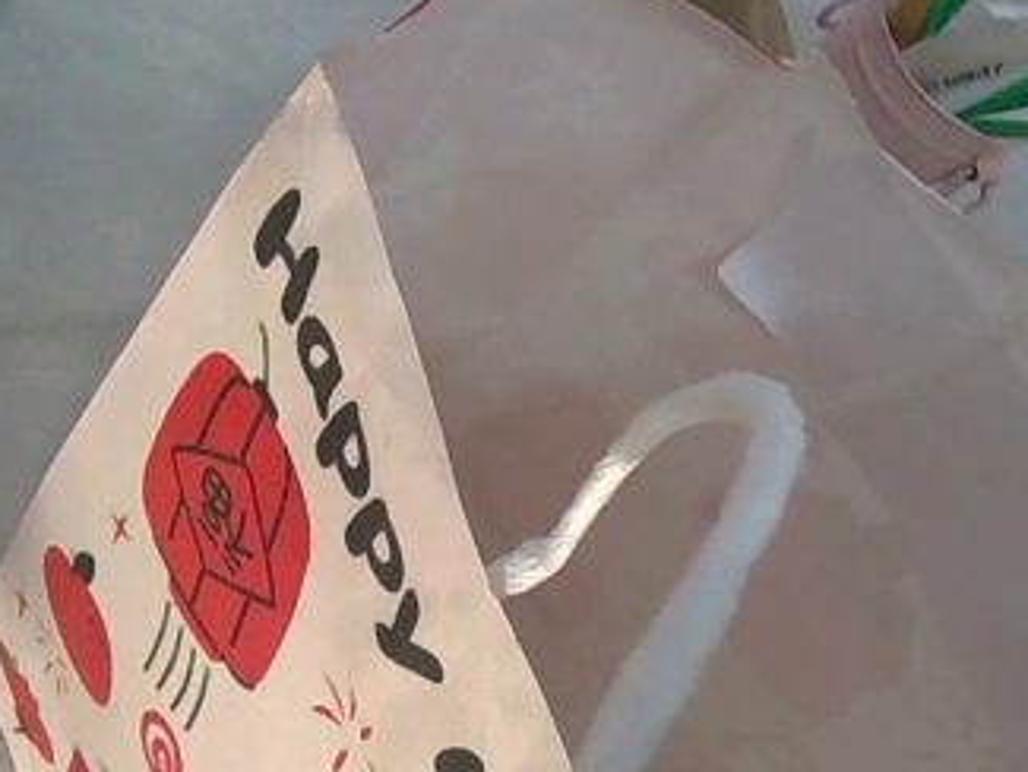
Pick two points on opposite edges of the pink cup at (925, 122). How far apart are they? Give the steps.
Real span: about 10.0 cm
Edge pixels: (835, 8), (982, 194)
Span in pixels = sqrt((982 - 835)^2 + (194 - 8)^2) = 237 px
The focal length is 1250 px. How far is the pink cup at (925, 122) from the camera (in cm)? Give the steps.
Depth = focal length * real span / span in pixels = 1250 * 10.0 / 237 = 52.7 cm
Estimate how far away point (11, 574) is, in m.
0.31
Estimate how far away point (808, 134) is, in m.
0.22
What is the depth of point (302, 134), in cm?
16.2
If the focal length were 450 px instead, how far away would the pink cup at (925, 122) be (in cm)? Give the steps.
Depth = focal length * real span / span in pixels = 450 * 10.0 / 237 = 19.0 cm
